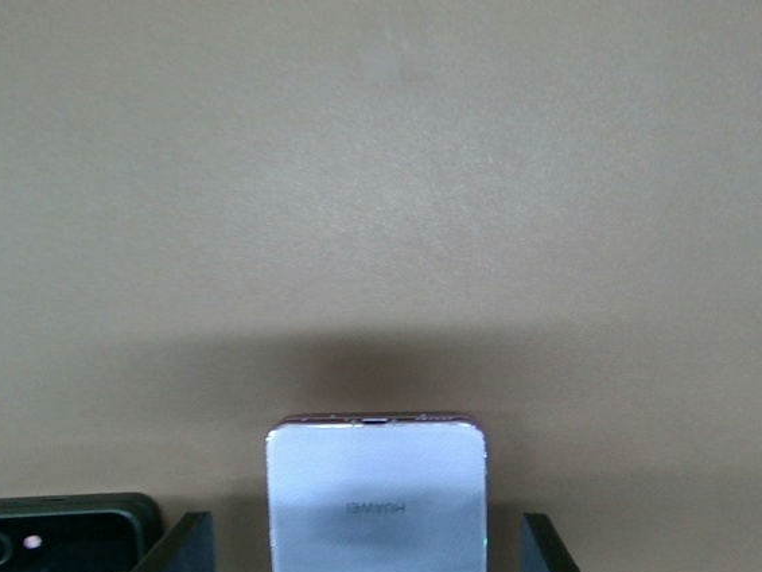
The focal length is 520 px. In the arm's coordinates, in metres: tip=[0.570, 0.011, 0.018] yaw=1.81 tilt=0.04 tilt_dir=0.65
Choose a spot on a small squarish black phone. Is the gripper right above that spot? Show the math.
Small squarish black phone: at (38, 545)
Where the gripper would land: (369, 506)
Error right in the image ~ -0.114 m
Error up in the image ~ -0.012 m
Image right, in the arm's axes = (cos(yaw), sin(yaw)) = (cos(1.81), sin(1.81)) = (-0.237, 0.972)
Image up, in the arm's axes = (-sin(yaw), cos(yaw)) = (-0.972, -0.237)
Move = error right * image right + error up * image up = -0.114 * (-0.237, 0.972) + (-0.012) * (-0.972, -0.237) = (0.039, -0.108) m
Goal = tip + move = (0.570, 0.011) + (0.039, -0.108) = (0.609, -0.097) m
Length of the move = sqrt(0.039**2 + (-0.108)**2) = 0.115 m
Lined up (within 0.02 m)? 0.115 >= 0.02, so no
